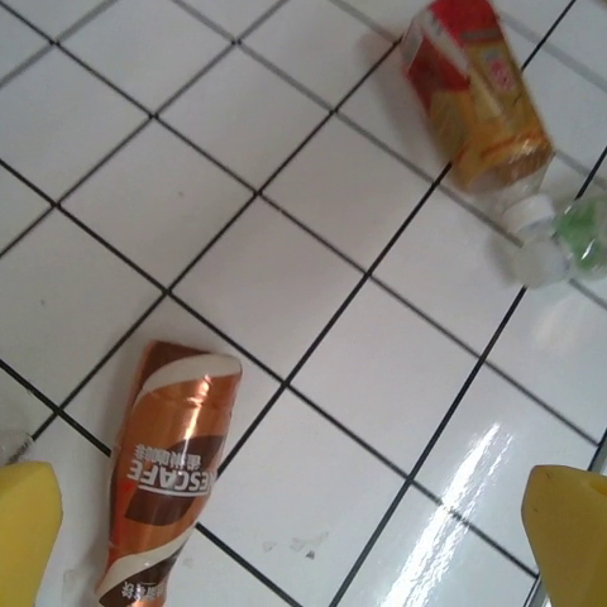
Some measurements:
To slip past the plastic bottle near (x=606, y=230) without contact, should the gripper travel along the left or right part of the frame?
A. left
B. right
A

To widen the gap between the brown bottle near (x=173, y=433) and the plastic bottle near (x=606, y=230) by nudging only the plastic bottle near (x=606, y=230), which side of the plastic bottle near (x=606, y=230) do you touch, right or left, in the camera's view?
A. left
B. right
A

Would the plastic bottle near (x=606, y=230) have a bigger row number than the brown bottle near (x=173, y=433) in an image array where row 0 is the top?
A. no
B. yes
A

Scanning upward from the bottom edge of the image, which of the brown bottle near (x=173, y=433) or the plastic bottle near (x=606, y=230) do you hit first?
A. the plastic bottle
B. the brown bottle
B

